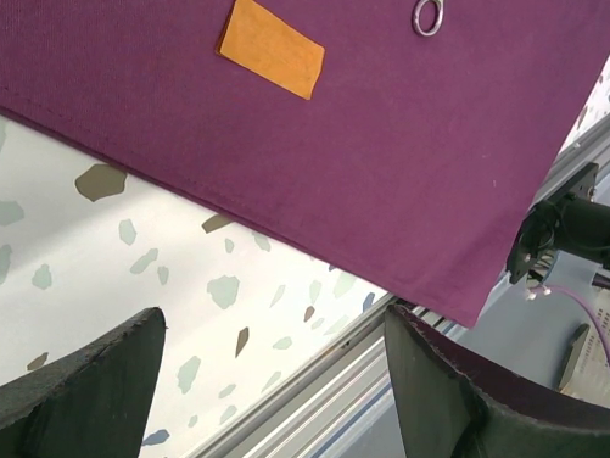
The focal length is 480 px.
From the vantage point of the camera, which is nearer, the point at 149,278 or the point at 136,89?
the point at 136,89

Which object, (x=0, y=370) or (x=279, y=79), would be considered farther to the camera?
(x=279, y=79)

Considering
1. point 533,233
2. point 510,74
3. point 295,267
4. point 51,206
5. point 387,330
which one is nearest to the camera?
point 387,330

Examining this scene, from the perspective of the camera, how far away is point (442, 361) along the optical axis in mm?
97

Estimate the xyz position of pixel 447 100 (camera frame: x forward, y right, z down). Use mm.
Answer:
(314, 94, -85)

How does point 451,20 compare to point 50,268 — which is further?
point 451,20

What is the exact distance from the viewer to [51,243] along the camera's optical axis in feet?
0.56

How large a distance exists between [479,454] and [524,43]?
36.1 centimetres

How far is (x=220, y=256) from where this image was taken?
0.23m

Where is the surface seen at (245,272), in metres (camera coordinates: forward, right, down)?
(0.246, -0.031, 0.022)

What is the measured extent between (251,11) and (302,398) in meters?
0.25

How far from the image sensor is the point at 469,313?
45.4cm

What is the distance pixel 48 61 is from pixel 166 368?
148 millimetres

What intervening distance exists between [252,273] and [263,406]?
101mm

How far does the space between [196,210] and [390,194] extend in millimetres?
140

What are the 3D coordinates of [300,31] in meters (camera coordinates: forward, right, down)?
(0.212, -0.002, -0.088)

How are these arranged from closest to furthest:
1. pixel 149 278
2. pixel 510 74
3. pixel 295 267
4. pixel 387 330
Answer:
pixel 387 330, pixel 149 278, pixel 295 267, pixel 510 74

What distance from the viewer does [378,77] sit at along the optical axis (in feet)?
0.85

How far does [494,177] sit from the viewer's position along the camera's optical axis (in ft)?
1.33

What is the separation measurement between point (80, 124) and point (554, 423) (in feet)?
0.52

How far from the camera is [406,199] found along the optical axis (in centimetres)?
31.9

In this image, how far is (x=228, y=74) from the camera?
194 millimetres

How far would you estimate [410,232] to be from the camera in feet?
1.11
